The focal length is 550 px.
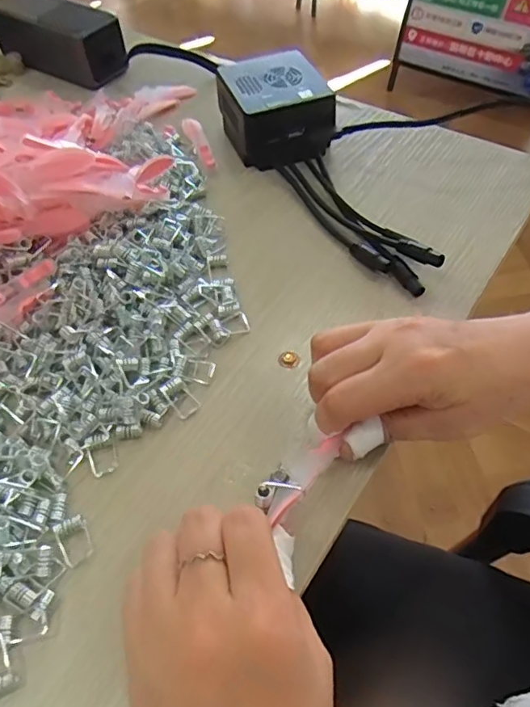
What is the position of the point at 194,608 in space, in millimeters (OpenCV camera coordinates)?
(-25, 90, 192)

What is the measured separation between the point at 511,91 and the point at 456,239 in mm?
1571

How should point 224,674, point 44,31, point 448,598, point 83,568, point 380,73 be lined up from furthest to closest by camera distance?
point 380,73
point 44,31
point 448,598
point 83,568
point 224,674

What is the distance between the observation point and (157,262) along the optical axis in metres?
0.355

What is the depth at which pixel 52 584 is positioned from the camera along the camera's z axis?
253 mm

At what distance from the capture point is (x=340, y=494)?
0.275m

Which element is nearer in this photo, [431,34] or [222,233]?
[222,233]

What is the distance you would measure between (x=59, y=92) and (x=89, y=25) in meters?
0.064

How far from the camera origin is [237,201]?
412 millimetres

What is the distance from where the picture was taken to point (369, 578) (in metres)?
0.448

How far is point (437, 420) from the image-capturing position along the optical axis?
256mm

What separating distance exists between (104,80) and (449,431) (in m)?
0.458

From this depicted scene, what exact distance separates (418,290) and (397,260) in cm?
2.7

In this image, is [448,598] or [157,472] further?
[448,598]

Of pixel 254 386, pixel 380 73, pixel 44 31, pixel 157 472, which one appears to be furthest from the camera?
pixel 380 73

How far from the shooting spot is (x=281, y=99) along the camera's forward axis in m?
0.404

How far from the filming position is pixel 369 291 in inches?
13.88

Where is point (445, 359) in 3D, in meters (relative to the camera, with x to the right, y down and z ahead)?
(0.082, 0.003, 0.246)

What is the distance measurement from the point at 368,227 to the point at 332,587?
28.9cm

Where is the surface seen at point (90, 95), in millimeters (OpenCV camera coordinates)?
(-159, -235, 508)

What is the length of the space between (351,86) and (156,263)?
1.769 m

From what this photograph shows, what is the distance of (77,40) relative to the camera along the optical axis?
482mm

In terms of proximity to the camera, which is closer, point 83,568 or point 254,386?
point 83,568
